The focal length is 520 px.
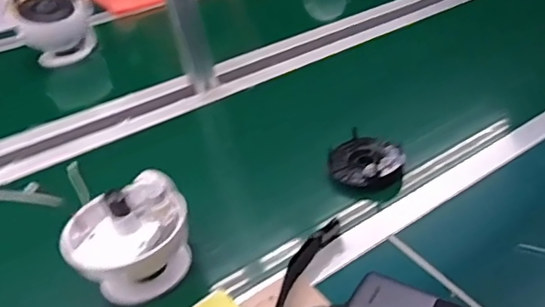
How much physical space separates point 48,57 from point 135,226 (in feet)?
2.238

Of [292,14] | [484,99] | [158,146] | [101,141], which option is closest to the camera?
[101,141]

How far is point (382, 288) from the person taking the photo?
0.478 metres

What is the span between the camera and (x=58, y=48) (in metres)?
1.123

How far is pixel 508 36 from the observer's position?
1841mm

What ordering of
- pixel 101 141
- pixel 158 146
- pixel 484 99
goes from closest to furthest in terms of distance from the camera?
pixel 101 141 < pixel 158 146 < pixel 484 99

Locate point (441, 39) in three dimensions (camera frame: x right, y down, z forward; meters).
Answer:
(0.673, -0.452, 1.979)

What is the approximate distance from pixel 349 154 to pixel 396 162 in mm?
74

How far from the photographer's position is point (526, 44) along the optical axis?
180.2 cm

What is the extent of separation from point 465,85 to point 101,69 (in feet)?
4.457

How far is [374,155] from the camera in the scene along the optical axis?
70.6cm

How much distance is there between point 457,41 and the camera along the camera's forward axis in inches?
76.91

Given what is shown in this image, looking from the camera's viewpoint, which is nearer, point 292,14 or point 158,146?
point 158,146

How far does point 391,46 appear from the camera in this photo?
81.01 inches

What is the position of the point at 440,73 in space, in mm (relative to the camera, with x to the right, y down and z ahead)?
(677, -320, 2009)

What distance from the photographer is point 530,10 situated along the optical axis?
176.7 cm

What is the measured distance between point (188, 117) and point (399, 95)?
1.280 m

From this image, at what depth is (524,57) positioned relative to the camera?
5.948 ft

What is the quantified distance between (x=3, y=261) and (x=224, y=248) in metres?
0.472

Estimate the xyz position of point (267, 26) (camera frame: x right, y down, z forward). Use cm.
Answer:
(-0.2, -41.0, 172.6)

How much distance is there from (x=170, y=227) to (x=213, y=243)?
51.7 centimetres
